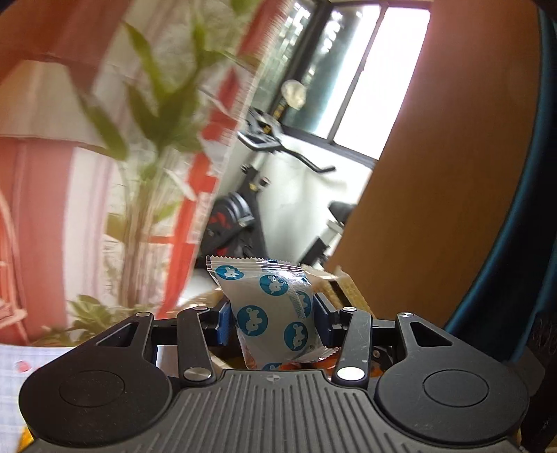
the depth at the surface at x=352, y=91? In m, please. 1.356
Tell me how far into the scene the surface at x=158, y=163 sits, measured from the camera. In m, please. 0.476
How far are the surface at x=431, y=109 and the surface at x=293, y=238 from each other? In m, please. 1.072
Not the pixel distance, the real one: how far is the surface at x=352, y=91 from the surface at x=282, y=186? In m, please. 0.743
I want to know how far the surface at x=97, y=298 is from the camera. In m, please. 0.484
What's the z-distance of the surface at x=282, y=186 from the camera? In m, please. 1.518
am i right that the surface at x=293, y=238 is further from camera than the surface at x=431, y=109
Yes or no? yes
